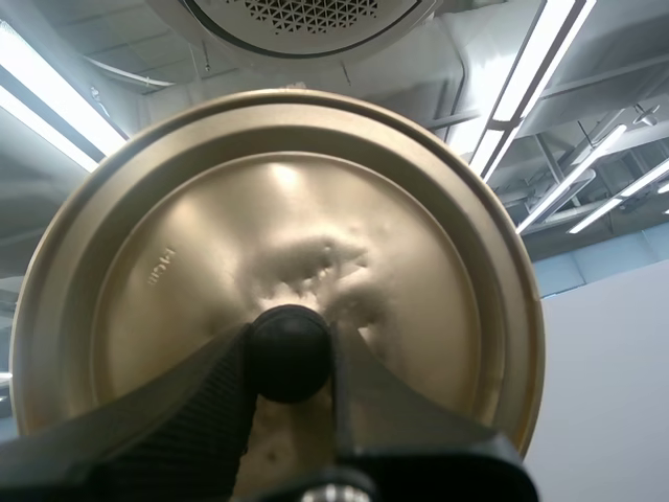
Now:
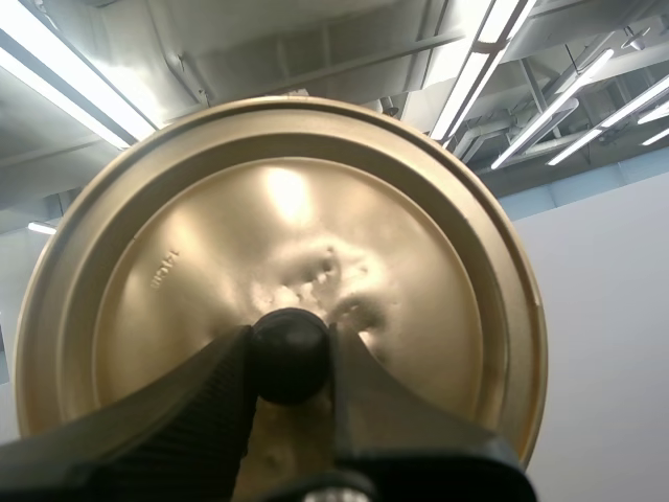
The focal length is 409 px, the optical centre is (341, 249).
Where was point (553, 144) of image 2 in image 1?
[573, 213]
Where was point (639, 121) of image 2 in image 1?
[659, 191]
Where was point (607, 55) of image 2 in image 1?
[620, 130]
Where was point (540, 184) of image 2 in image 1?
[563, 252]
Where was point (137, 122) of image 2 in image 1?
hidden
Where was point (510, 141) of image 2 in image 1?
[529, 210]
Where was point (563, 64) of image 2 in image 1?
[577, 138]
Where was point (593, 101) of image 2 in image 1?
[610, 172]
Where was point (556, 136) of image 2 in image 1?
[576, 205]
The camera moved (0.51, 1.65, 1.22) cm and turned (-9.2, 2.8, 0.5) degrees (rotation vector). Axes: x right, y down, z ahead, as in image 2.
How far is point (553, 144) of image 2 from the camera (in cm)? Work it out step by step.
Same point in image 1: (573, 213)
Lens distortion: small
Corrected for the turn = (573, 213) rotated by (9.2, -2.8, -0.5) degrees = (553, 145)
Parallax in y = 145 - 144 = 1 px, too small to triangulate
Estimated depth ≈ 488.5 cm
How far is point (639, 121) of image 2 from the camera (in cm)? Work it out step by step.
Same point in image 1: (659, 191)
Lens distortion: small
Corrected for the turn = (659, 191) rotated by (9.2, -2.8, -0.5) degrees = (638, 123)
Parallax in y = 123 - 121 = 2 px, too small to triangulate
Estimated depth ≈ 478.9 cm
